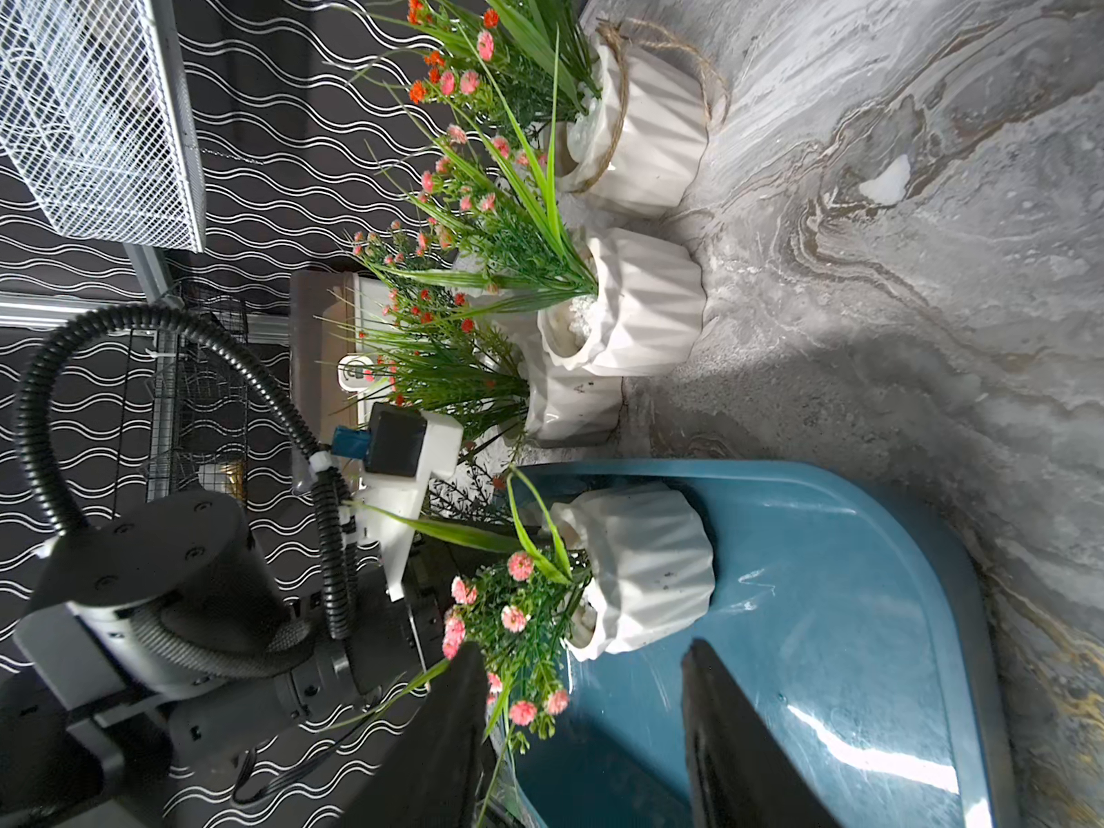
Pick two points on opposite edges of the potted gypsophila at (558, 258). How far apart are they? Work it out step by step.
Actual span ~ 18.4 cm
Opposite edges: (421, 183), (698, 335)
Apparent span = sqrt((698 - 421)**2 + (335 - 183)**2) = 316 px
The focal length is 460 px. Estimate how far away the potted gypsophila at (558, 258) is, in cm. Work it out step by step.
Depth = focal length * actual span / apparent span = 460 * 18.4 / 316 = 26.8 cm
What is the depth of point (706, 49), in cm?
30.2
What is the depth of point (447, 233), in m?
0.281
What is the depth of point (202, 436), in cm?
74.4
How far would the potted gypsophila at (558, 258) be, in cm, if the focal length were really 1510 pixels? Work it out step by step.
Depth = focal length * actual span / apparent span = 1510 * 18.4 / 316 = 87.9 cm
